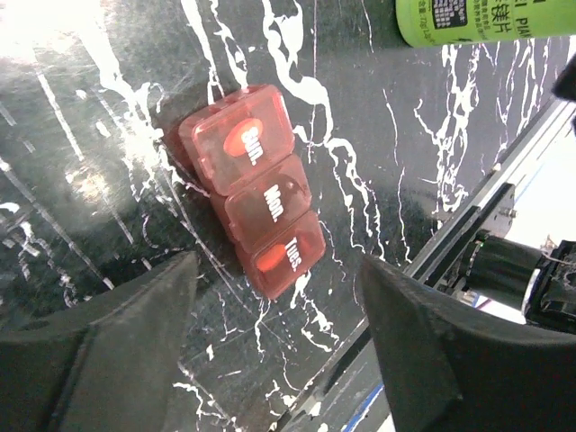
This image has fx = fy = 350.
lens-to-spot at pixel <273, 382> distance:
0.214 meters
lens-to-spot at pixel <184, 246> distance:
0.148 meters
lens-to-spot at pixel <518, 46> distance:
0.311 meters
